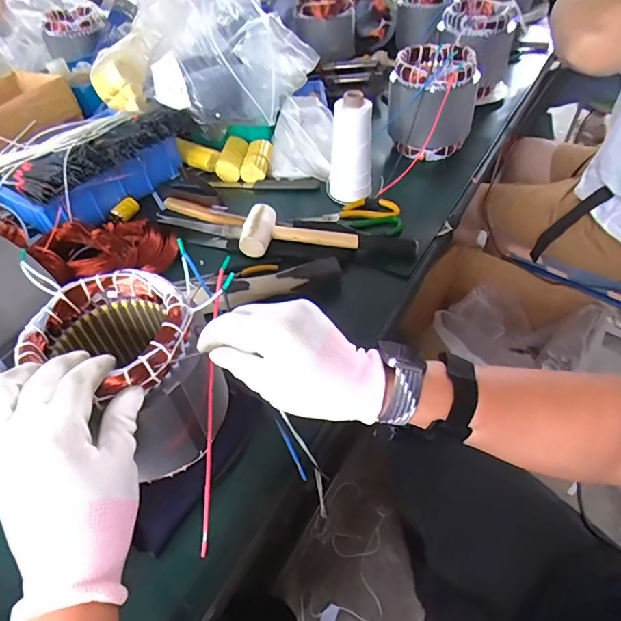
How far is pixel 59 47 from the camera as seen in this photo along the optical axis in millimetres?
1189

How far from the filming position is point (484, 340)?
1.160m

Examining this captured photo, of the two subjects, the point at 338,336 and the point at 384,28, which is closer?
the point at 338,336

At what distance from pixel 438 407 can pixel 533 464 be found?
10.6 cm

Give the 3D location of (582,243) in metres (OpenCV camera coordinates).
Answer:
(0.622, -0.154, 1.017)

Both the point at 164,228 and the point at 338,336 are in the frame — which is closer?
the point at 338,336

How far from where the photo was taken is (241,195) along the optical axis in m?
0.832

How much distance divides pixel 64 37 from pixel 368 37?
2.846 ft

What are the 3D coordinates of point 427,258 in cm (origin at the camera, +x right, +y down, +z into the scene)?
(18.5, -8.3, 70.3)

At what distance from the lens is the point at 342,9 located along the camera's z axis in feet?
3.849

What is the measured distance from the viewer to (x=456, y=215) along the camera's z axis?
73.9 centimetres

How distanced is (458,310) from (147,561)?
1.027 m

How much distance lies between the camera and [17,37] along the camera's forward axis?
4.020 feet

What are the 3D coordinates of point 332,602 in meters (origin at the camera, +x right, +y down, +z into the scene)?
(0.049, 0.666, 1.013)

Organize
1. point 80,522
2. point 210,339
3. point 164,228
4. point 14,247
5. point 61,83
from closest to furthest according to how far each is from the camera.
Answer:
point 80,522
point 210,339
point 14,247
point 164,228
point 61,83

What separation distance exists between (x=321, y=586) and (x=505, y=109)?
1.196m

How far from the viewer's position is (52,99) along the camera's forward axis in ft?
2.914

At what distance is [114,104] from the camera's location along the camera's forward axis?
94.7 centimetres

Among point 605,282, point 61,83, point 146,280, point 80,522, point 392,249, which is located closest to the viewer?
point 80,522

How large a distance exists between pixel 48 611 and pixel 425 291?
91.7 cm

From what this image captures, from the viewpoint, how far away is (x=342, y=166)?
2.468 ft

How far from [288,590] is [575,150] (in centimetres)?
143.0

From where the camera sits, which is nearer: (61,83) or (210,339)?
(210,339)
